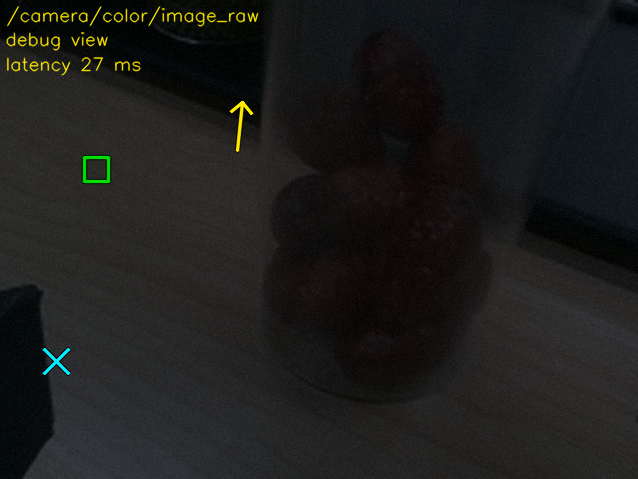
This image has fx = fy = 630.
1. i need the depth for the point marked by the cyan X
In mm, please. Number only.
162
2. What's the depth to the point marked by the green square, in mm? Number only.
224
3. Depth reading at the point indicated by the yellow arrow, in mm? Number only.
249
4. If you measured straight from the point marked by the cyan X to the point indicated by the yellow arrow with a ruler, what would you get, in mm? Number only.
128
